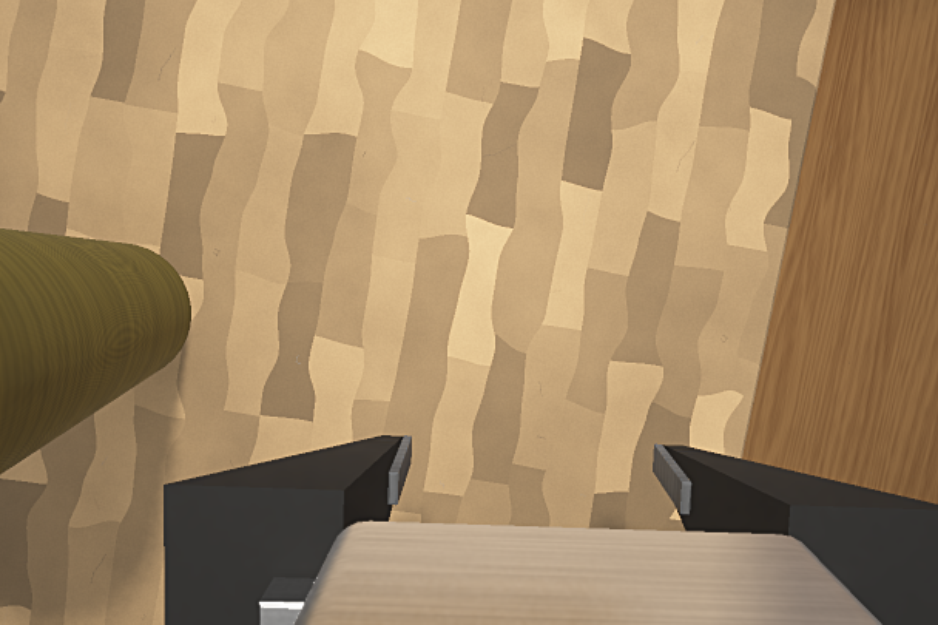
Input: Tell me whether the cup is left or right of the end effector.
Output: left
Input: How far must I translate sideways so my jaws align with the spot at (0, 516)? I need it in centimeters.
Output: left by 22.1
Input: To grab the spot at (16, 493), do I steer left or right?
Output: left
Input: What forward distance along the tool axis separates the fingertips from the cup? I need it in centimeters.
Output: 1.3
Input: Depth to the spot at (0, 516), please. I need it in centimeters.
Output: 21.7
